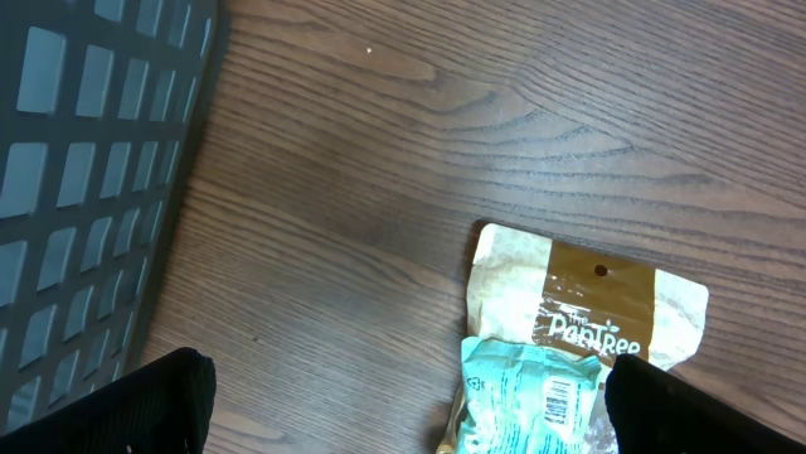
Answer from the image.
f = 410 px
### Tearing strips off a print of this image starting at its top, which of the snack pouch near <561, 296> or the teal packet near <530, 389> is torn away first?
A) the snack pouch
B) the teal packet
A

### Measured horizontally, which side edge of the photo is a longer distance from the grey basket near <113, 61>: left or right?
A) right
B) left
A

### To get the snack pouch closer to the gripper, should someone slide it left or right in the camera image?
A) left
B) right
A

